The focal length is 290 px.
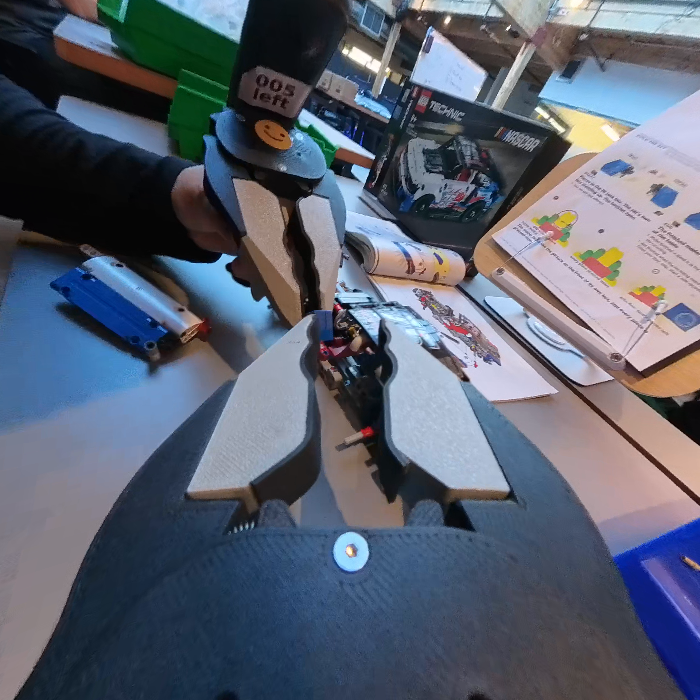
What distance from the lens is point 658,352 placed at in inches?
14.23

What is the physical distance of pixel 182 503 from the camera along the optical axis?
60mm

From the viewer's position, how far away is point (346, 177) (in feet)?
3.217

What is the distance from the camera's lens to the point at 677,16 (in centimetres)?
427.3

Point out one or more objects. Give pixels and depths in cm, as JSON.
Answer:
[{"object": "blue-and-white assembly", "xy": [125, 307], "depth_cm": 22.1}, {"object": "instruction stand", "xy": [606, 227], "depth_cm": 42.0}, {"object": "car", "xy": [360, 341], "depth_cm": 22.7}, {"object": "open manual", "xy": [409, 257], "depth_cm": 46.2}]

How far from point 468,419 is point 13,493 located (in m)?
0.207

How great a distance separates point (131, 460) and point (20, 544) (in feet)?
0.159

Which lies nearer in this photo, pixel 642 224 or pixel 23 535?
pixel 23 535

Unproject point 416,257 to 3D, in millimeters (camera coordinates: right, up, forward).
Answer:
(107, 147, 469)

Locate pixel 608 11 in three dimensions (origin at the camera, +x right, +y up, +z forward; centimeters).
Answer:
(430.2, 563.1, 489.1)

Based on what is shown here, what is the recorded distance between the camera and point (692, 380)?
34.6cm

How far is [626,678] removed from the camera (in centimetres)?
3.8

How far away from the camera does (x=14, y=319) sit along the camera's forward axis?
20.1 centimetres

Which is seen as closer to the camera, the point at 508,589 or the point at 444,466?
the point at 508,589

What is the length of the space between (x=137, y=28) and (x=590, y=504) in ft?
3.239

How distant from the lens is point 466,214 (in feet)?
1.950

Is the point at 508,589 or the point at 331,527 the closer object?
the point at 508,589

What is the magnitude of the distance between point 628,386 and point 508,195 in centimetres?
36.0
